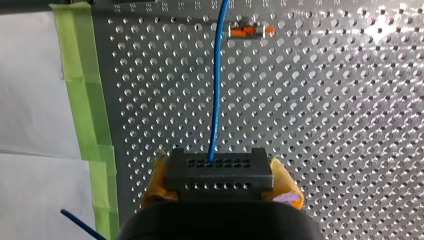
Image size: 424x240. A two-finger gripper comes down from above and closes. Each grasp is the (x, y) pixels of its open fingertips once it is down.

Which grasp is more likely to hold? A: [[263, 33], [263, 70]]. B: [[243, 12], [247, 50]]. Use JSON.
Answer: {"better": "B", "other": "finger_hits_object"}

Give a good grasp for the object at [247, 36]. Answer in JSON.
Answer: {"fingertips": [[250, 10], [251, 51]]}

